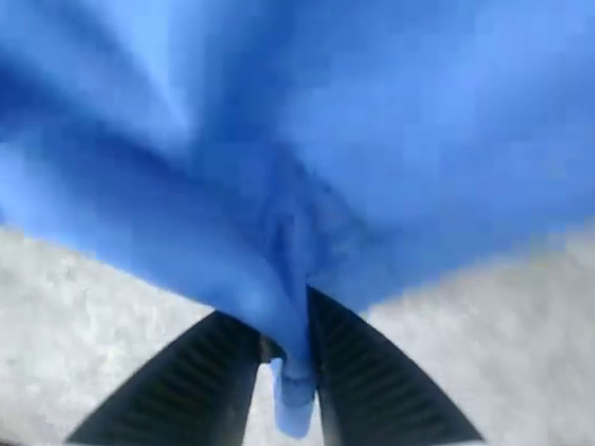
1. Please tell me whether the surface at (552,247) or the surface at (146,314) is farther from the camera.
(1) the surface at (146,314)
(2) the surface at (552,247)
(1) the surface at (146,314)
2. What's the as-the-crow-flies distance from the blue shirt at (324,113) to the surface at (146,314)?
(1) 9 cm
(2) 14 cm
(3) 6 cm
(1) 9 cm
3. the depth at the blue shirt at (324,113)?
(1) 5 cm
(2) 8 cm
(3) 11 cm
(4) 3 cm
(3) 11 cm
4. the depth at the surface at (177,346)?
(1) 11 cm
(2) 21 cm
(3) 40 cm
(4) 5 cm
(1) 11 cm
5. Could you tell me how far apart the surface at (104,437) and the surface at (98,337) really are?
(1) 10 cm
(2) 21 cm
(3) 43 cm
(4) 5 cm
(1) 10 cm
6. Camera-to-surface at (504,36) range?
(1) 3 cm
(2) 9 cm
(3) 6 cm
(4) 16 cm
(2) 9 cm
